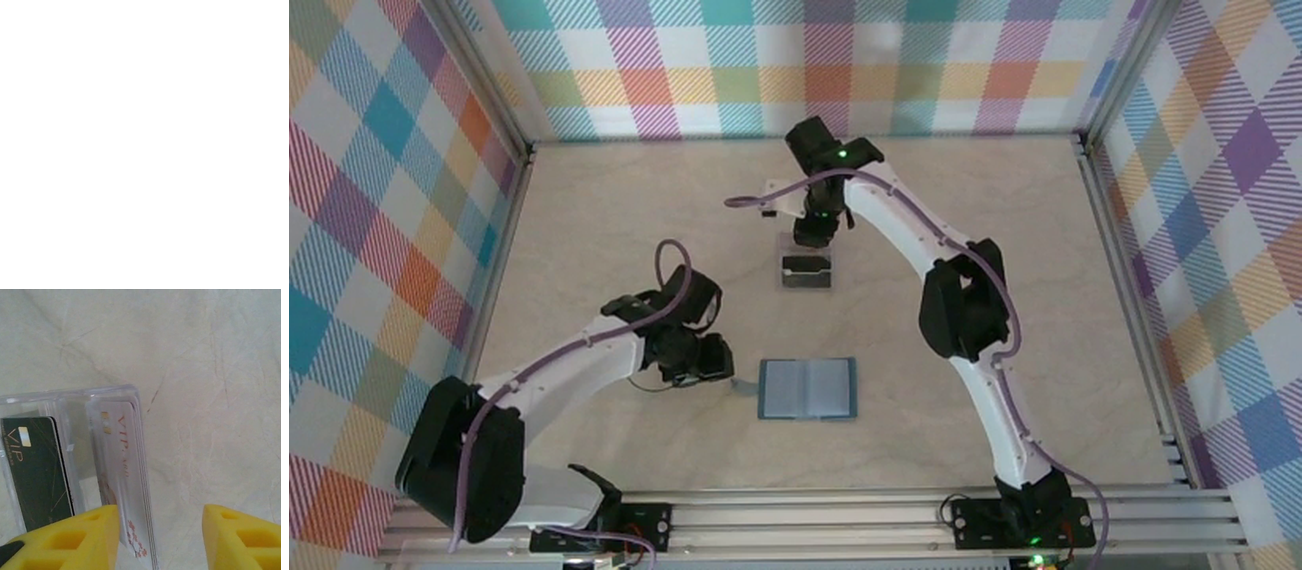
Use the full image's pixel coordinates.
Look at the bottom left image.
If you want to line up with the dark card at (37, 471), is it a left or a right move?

Left, that's it.

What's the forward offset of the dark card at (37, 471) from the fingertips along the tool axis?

Still 30 millimeters.

